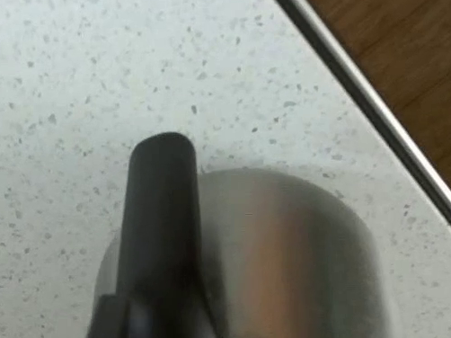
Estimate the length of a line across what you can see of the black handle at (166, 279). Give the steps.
Actual size ≈ 2.6 cm
Edges: (117, 289), (200, 274)
Apparent size = √((200 - 117)² + (289 - 274)²) = 84 px
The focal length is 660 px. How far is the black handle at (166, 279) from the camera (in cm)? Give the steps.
Distance from the camera = focal length × actual size / apparent size = 660 × 2.6 / 84 = 20.4 cm
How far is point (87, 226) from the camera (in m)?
0.354
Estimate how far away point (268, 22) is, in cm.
29.9
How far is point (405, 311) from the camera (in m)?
0.371
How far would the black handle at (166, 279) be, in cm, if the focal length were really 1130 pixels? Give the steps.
Distance from the camera = focal length × actual size / apparent size = 1130 × 2.6 / 84 = 35.0 cm
